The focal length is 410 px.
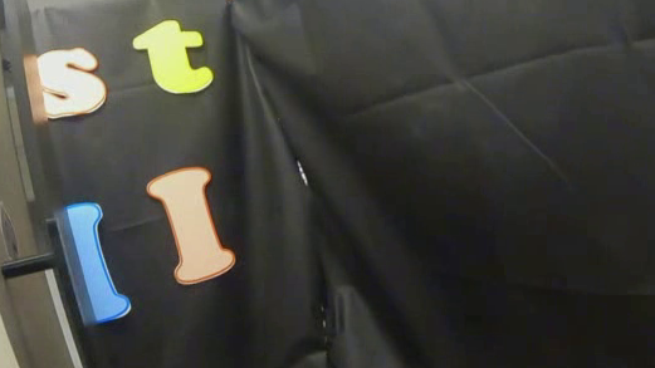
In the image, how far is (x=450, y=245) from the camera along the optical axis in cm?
73.7

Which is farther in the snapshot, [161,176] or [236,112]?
[236,112]

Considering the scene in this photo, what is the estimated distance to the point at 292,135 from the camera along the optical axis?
1.06 metres

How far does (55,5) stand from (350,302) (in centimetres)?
123.3

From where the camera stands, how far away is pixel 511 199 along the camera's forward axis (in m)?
0.62

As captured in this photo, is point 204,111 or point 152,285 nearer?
point 152,285

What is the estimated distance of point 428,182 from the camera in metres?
0.75

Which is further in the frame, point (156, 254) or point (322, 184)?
point (322, 184)

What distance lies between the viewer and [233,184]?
1.03 metres

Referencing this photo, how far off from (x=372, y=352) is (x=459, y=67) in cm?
75.5

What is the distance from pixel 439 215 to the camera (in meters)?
0.74

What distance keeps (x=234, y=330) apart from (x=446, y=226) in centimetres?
61.1

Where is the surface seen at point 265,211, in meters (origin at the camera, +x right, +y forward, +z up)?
(-0.162, 1.051, -0.083)

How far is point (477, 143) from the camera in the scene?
652 mm

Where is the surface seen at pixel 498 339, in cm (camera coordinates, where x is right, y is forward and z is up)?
(34.6, 66.0, -29.1)

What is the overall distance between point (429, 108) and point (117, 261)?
75.5 cm

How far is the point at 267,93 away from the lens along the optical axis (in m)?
1.11
